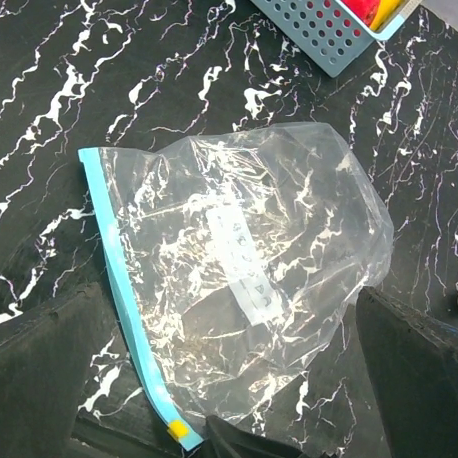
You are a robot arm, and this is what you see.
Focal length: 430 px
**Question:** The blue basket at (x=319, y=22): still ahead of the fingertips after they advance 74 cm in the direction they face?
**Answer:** No.

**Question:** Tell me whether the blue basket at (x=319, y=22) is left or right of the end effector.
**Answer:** Pretty sure it's right.

